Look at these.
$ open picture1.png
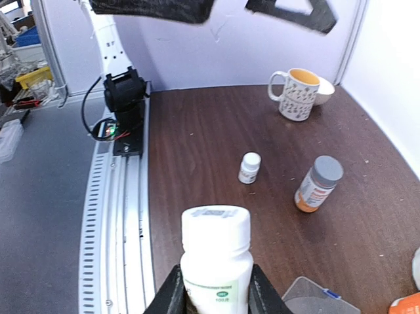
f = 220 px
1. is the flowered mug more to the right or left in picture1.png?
right
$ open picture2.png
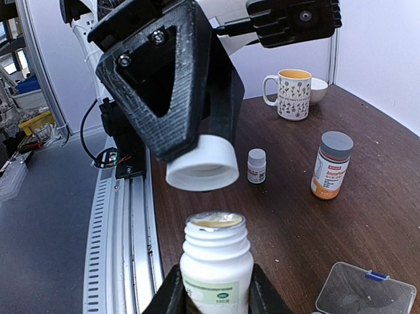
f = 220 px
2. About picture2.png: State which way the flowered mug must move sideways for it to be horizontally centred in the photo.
left
